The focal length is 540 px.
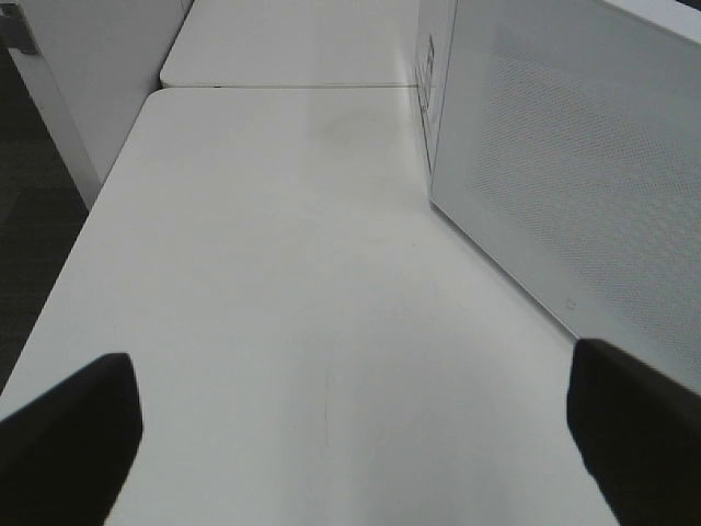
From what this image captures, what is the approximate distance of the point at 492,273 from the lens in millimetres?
500

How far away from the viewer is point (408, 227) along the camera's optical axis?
0.543 metres

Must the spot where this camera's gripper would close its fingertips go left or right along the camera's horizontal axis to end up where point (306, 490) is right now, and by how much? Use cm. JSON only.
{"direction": "left", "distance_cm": 2.8}

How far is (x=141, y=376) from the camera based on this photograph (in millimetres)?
427

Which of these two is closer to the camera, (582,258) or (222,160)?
(582,258)

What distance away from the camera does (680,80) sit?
0.288 metres

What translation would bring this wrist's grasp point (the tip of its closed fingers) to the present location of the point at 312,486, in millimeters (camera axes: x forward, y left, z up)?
(246, 24, -135)

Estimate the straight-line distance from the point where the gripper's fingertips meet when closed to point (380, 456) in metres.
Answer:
0.287

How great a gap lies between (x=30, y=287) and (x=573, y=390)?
5.637ft

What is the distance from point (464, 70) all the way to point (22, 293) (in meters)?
1.517

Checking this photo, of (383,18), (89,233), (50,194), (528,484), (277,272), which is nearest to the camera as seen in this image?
(528,484)

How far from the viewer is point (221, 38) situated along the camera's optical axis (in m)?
0.838

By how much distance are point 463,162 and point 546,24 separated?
153 millimetres

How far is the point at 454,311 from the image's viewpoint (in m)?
0.468

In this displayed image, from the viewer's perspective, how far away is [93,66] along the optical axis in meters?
0.582

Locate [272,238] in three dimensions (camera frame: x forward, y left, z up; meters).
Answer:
(0.534, 0.076, 0.001)

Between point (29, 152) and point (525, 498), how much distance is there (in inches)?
84.32

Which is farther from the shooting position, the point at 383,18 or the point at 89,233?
the point at 383,18

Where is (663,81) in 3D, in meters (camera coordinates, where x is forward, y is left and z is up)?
(0.296, -0.171, 0.085)

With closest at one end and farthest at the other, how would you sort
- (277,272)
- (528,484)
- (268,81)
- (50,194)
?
(528,484)
(277,272)
(268,81)
(50,194)

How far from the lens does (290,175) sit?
602 millimetres

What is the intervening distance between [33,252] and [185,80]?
3.868 feet

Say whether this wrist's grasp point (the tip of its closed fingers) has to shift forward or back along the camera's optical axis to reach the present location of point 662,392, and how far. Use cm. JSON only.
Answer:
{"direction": "back", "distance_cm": 2.8}

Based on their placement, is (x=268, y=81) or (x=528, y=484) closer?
(x=528, y=484)

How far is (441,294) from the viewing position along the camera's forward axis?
48.2cm

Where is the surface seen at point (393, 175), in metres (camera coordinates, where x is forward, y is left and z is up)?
(0.600, -0.050, 0.070)

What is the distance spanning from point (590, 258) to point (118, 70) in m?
0.550
